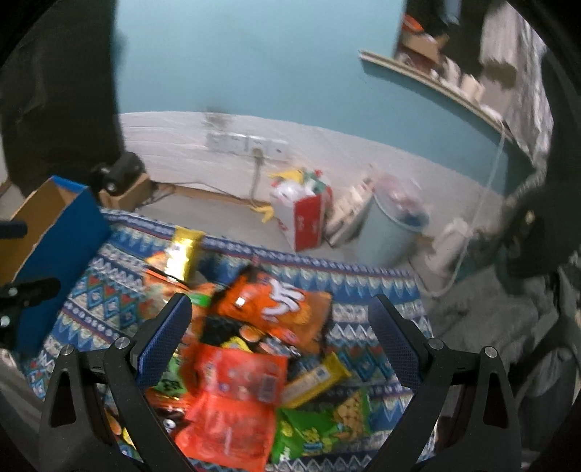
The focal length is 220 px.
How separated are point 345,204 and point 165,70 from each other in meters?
0.899

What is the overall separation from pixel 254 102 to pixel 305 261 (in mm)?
632

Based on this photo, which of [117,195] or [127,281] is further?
[117,195]

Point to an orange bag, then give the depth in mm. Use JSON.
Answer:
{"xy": [276, 305], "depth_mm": 249}

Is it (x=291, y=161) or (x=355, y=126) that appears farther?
(x=291, y=161)

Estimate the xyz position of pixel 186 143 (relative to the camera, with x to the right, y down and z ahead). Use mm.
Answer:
(-408, -391, 847)

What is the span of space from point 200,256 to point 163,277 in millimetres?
132

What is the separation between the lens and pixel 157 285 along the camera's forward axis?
0.695ft

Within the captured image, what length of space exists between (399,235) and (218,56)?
88.7cm

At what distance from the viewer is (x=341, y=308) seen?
330mm

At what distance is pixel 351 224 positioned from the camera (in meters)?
0.831

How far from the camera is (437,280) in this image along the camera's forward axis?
2.777ft

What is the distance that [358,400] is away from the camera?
0.202 m

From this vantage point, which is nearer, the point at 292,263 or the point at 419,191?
the point at 292,263

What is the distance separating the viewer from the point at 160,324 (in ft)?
0.260

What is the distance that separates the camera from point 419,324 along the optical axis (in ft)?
0.920

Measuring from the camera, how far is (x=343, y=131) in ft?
2.363

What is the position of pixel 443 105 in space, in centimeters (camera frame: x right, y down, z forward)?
(58.8, -46.7, 54.8)
